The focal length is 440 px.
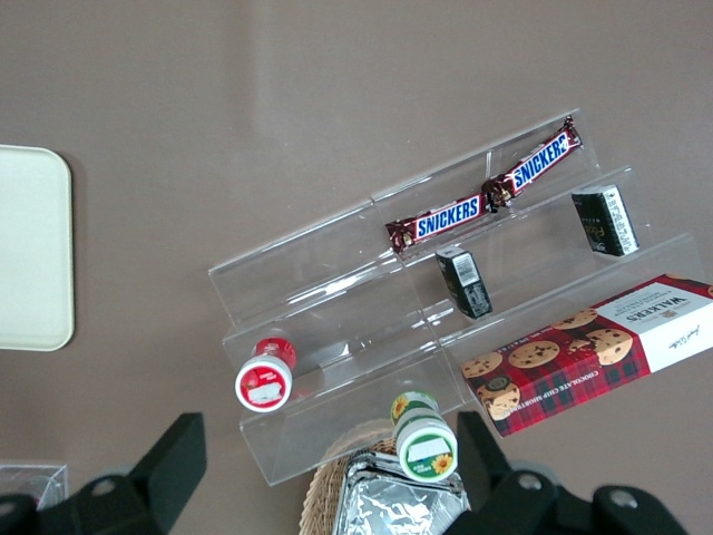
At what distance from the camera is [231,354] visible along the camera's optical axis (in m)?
0.54

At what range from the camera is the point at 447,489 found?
529 millimetres

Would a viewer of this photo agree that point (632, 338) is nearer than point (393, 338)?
Yes

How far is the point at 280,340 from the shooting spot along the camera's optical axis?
0.47 metres

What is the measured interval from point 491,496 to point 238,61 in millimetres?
574

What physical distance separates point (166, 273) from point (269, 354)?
0.798ft

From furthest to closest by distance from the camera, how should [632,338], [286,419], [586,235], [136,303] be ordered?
1. [136,303]
2. [586,235]
3. [286,419]
4. [632,338]

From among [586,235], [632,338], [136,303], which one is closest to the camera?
[632,338]

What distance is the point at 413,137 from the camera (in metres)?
0.57

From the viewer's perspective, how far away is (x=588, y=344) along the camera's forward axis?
1.267ft

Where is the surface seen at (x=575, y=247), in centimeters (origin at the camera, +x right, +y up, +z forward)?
(28.8, 2.2, 60.2)

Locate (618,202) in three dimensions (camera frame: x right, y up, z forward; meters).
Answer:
(0.263, 0.064, 0.457)

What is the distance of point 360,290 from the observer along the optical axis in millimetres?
592

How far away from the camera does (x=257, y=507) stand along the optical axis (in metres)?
0.62

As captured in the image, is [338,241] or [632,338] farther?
[338,241]

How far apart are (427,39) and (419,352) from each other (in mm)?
390

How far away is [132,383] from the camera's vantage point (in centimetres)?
59.1

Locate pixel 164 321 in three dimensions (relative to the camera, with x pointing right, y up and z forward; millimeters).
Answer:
(-262, -76, 584)

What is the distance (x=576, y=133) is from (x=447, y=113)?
159 millimetres

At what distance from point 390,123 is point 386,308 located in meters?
0.24

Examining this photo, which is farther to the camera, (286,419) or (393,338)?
(393,338)

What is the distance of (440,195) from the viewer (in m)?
0.58

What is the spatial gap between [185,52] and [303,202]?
23.0 centimetres
